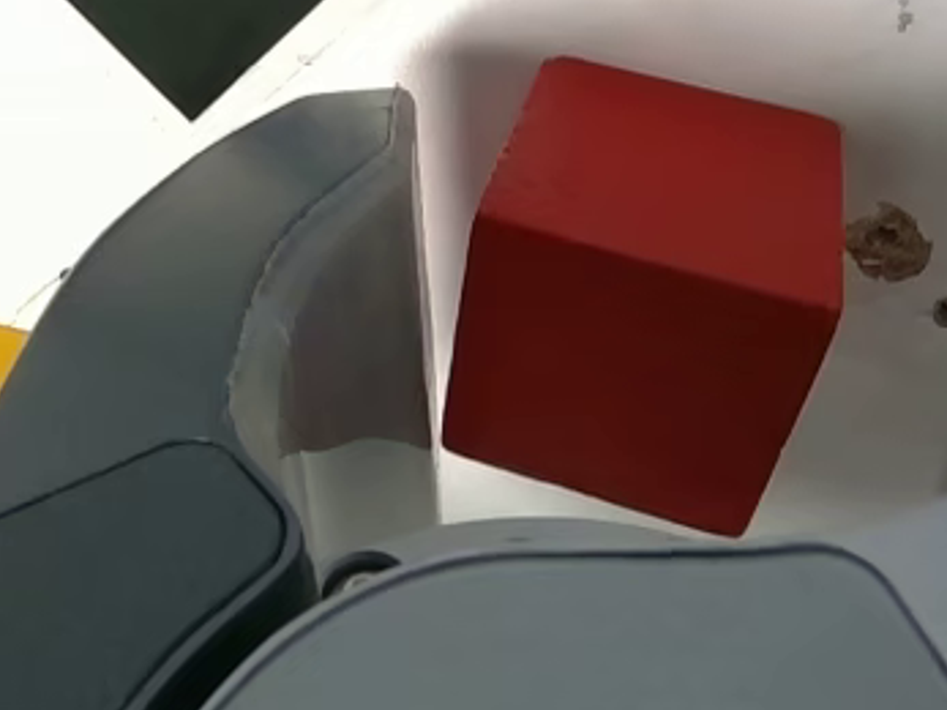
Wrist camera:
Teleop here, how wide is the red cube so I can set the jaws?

Around 0.040 meters.

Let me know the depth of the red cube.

Around 0.115 meters.

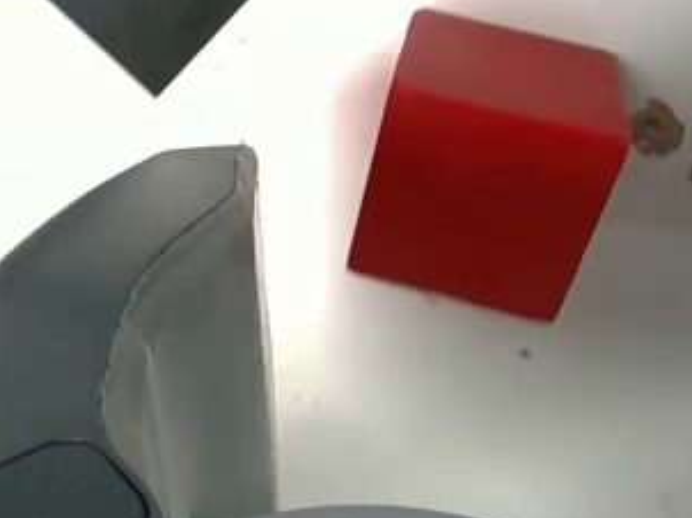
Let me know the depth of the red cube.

Around 0.151 meters.

